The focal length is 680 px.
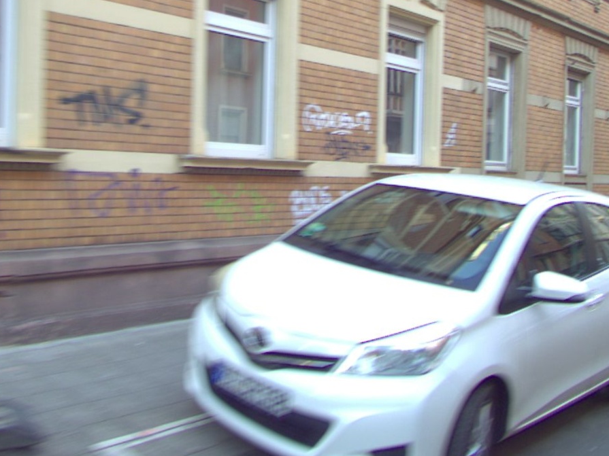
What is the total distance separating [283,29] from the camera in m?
7.39

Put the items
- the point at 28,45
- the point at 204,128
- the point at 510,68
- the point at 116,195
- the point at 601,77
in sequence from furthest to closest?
1. the point at 601,77
2. the point at 510,68
3. the point at 204,128
4. the point at 116,195
5. the point at 28,45

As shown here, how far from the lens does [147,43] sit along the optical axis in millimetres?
5914

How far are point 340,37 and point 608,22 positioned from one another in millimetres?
8670

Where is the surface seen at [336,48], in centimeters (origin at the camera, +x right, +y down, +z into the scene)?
(36, -204, 798)

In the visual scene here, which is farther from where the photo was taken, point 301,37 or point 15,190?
point 301,37

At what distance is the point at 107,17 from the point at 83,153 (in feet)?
3.85

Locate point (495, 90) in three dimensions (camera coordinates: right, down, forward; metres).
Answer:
(3.24, -2.30, 12.19)

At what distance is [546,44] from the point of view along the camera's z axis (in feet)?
40.6

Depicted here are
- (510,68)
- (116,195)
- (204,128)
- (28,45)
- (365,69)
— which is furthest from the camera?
(510,68)

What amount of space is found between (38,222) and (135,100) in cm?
139

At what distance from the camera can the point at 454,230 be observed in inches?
207

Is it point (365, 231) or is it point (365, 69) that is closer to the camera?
point (365, 231)

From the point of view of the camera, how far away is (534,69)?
12003mm

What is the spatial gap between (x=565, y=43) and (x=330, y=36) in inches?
267

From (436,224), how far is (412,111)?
4920 millimetres

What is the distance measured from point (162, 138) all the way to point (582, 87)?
10.6m

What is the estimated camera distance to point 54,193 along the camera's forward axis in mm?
5341

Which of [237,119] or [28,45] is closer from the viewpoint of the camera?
[28,45]

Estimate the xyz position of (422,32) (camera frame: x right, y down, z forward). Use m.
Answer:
(1.63, -2.64, 9.68)

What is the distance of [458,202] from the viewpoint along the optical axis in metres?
4.51

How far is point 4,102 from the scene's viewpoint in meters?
5.11

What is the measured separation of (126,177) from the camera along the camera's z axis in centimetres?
590
